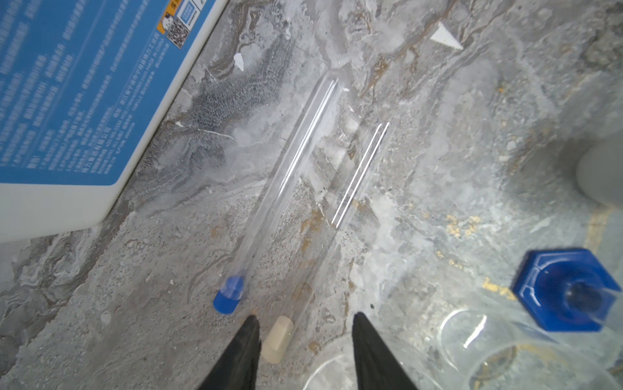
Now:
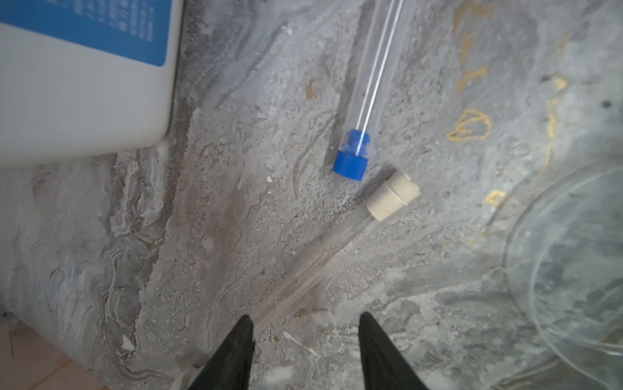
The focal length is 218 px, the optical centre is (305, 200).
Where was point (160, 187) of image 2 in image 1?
[82, 257]
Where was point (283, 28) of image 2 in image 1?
[207, 188]
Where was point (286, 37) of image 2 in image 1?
[207, 194]
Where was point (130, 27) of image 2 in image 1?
[91, 169]
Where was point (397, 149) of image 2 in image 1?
[261, 291]
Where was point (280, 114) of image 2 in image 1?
[191, 239]
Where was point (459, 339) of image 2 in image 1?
out of view
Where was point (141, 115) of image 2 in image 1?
[81, 215]
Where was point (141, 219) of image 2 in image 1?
[53, 278]
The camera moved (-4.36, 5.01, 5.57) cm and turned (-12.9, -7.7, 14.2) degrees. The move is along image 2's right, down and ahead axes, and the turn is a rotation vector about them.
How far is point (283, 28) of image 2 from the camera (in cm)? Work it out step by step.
Match in image 1: (207, 188)
Lens distortion: small, but non-square pixels can throw off triangulation
Depth ~ 10.8 cm
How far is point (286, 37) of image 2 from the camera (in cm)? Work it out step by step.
Match in image 1: (207, 194)
Lens distortion: small, but non-square pixels can throw off triangulation
Depth ~ 10.9 cm
